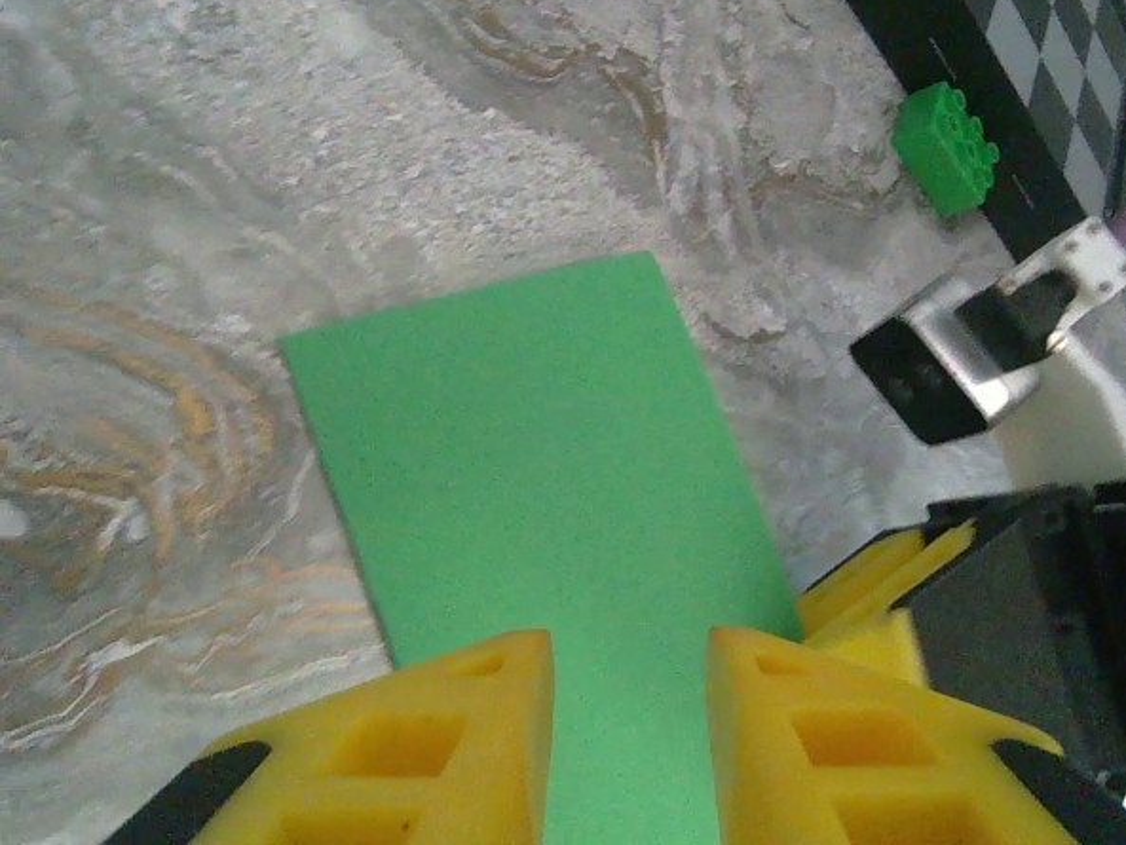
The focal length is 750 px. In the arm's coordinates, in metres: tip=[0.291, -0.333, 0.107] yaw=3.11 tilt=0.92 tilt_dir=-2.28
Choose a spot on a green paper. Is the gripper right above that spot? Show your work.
Green paper: pixel (534, 466)
Where the gripper would land: (366, 623)
Gap right in the picture ≈ 0.041 m
Gap up in the picture ≈ 0.036 m
Picture right, in the arm's axes = (cos(yaw), sin(yaw)) = (cos(3.11), sin(3.11)) = (-1.000, 0.032)
Picture up, in the arm's axes = (-sin(yaw), cos(yaw)) = (-0.032, -1.000)
Move = gap right · picture right + gap up · picture up = 0.041 · (-1.000, 0.032) + 0.036 · (-0.032, -1.000) = (-0.042, -0.035) m
Target = tip + move = (0.291, -0.333) + (-0.042, -0.035) = (0.249, -0.368) m
Distance to move = √((-0.042)² + (-0.035)²) = 0.055 m
Lined up (within 0.02 m)? 0.055 ≥ 0.02, so no
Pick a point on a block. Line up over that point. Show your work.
Block: pixel (942, 147)
Where the gripper would land: (366, 623)
Gap right in the picture ≈ 0.225 m
Gap up in the picture ≈ 0.184 m
Picture right, in the arm's axes = (cos(yaw), sin(yaw)) = (cos(3.11), sin(3.11)) = (-1.000, 0.032)
Picture up, in the arm's axes = (-sin(yaw), cos(yaw)) = (-0.032, -1.000)
Move = gap right · picture right + gap up · picture up = 0.225 · (-1.000, 0.032) + 0.184 · (-0.032, -1.000) = (-0.231, -0.177) m
Target = tip + move = (0.291, -0.333) + (-0.231, -0.177) = (0.060, -0.510) m
Distance to move = √((-0.231)² + (-0.177)²) = 0.291 m
Lined up before the move (within 0.02 m)? 0.291 ≥ 0.02, so no
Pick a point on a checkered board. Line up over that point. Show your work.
Checkered board: pixel (1014, 18)
Where the gripper would land: (366, 623)
Gap right in the picture ≈ 0.252 m
Gap up in the picture ≈ 0.246 m
Picture right, in the arm's axes = (cos(yaw), sin(yaw)) = (cos(3.11), sin(3.11)) = (-1.000, 0.032)
Picture up, in the arm's axes = (-sin(yaw), cos(yaw)) = (-0.032, -1.000)
Move = gap right · picture right + gap up · picture up = 0.252 · (-1.000, 0.032) + 0.246 · (-0.032, -1.000) = (-0.260, -0.238) m
Target = tip + move = (0.291, -0.333) + (-0.260, -0.238) = (0.031, -0.571) m
Distance to move = √((-0.260)² + (-0.238)²) = 0.352 m
Lined up before the move (within 0.02 m)? 0.352 ≥ 0.02, so no
